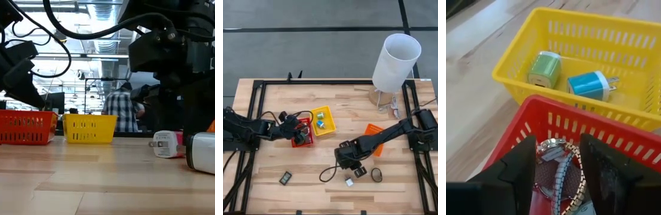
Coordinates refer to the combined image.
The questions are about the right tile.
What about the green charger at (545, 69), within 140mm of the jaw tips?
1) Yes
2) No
1
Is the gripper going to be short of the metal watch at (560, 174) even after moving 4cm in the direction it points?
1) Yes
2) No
2
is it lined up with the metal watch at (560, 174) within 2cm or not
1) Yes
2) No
2
